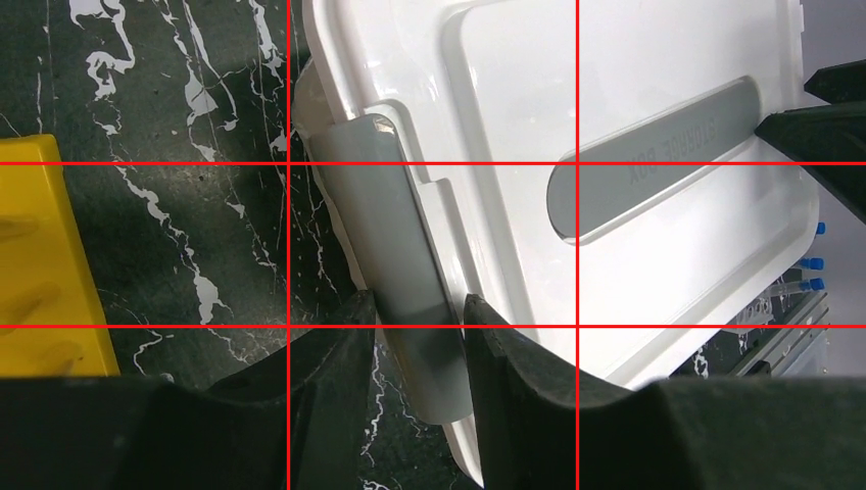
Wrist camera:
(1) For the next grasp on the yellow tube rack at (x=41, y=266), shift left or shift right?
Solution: left
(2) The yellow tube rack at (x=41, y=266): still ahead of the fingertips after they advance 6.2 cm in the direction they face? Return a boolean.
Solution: false
